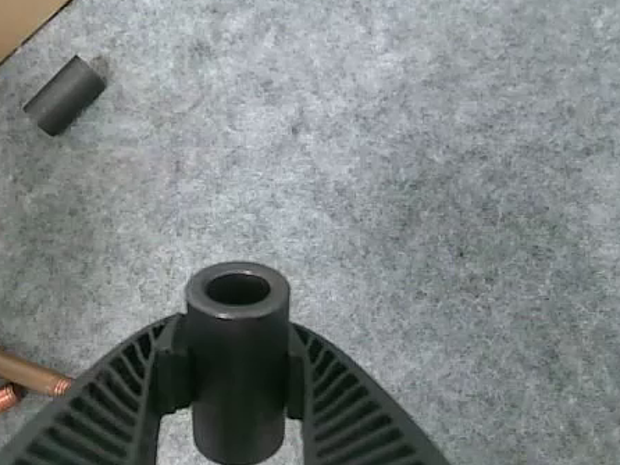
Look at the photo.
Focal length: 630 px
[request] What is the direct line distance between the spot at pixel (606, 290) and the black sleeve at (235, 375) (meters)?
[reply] Around 0.153 m, point to point.
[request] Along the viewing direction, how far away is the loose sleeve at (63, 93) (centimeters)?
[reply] Roughly 26.9 cm from the viewpoint.
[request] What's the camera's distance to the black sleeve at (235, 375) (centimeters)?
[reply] About 11.4 cm.
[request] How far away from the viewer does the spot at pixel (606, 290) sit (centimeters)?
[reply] Its depth is about 21.7 cm.
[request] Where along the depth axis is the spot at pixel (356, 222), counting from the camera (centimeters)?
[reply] Its depth is about 24.2 cm.
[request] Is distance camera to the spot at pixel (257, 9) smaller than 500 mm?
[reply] Yes.
